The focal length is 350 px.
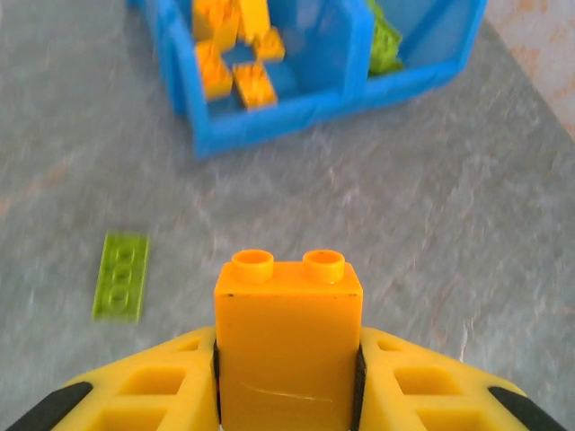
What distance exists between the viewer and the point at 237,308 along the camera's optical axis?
74 millimetres

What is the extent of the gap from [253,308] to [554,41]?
2.130 ft

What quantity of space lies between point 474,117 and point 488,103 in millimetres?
37

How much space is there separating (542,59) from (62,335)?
697 mm

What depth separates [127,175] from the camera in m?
0.309

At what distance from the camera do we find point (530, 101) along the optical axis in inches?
18.99

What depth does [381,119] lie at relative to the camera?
403mm

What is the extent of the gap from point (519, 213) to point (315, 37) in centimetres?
30.9

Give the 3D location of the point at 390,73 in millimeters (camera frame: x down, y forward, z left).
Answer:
(-165, 406, -124)

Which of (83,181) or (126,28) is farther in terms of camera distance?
(126,28)

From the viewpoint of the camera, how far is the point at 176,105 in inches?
12.82

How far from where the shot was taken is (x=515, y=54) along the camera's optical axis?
21.91 inches

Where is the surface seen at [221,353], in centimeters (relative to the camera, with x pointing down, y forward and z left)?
(3.0, 7.8, 1.4)

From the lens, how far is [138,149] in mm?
319

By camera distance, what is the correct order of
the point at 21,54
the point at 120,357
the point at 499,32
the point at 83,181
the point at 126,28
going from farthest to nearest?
the point at 499,32 → the point at 126,28 → the point at 21,54 → the point at 83,181 → the point at 120,357

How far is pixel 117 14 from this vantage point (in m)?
0.357

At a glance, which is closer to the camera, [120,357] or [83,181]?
[120,357]

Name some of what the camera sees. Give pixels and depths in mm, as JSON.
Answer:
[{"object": "bin", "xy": [270, 121], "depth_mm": 302}, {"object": "flat brick", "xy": [121, 276], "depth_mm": 264}, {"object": "table", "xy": [449, 225], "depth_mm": 382}, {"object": "single brick", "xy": [287, 345], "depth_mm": 75}]
